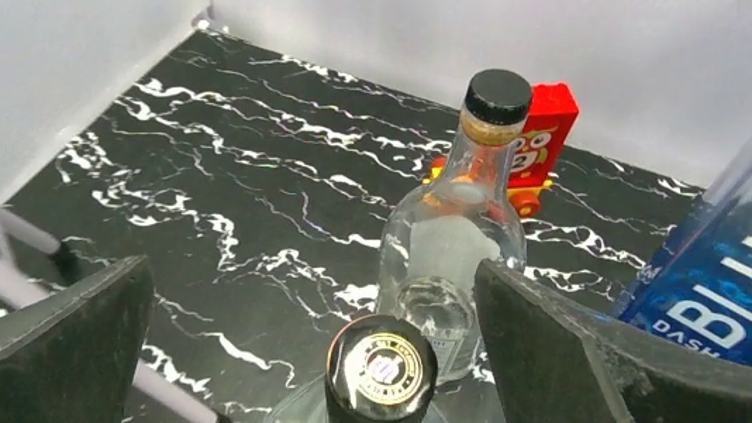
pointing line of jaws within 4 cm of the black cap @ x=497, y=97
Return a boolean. False
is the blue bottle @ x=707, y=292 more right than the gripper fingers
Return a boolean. True
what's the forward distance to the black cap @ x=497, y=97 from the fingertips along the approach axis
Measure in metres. Around 0.107 m to go.
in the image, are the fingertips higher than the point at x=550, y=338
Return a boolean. True.
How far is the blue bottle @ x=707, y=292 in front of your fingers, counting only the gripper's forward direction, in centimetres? I'd say 4.8 cm.
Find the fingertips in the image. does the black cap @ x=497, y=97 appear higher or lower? In the image, the black cap @ x=497, y=97 appears higher than the fingertips.
